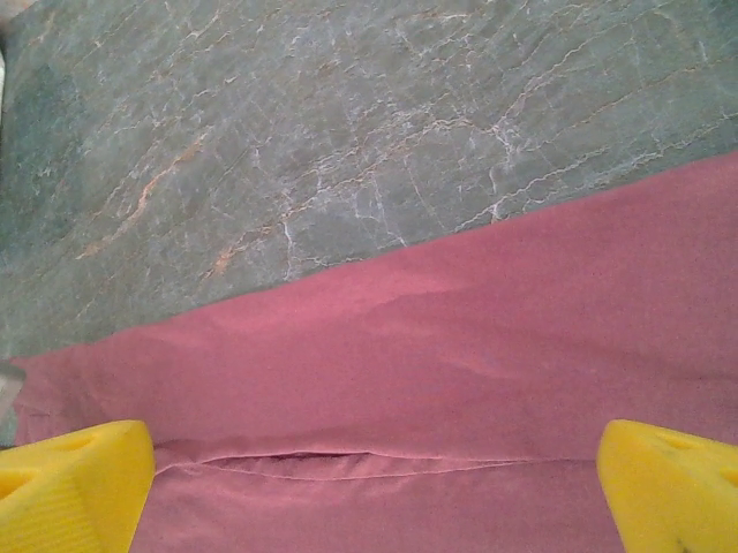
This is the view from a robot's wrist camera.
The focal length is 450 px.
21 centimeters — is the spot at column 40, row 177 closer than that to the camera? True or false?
false
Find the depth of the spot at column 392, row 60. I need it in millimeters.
277
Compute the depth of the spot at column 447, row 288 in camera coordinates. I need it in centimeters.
24.3
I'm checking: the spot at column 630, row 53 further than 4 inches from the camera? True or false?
true
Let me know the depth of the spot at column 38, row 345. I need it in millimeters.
427
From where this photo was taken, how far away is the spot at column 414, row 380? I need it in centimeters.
24.6
